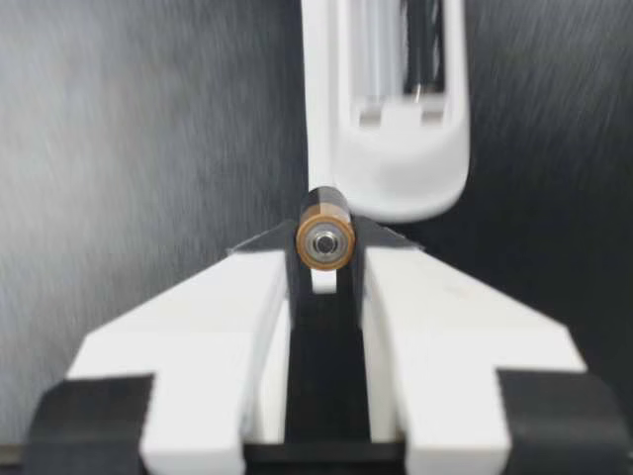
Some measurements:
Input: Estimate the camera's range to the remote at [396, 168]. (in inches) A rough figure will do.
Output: 8
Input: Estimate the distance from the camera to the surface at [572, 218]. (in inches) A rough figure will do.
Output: 9
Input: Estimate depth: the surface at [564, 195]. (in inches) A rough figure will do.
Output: 9
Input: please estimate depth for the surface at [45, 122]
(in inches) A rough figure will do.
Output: 9
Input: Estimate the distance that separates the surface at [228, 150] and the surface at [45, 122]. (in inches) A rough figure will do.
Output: 3
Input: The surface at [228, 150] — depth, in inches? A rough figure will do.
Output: 9
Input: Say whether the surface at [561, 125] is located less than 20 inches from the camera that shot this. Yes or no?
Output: yes
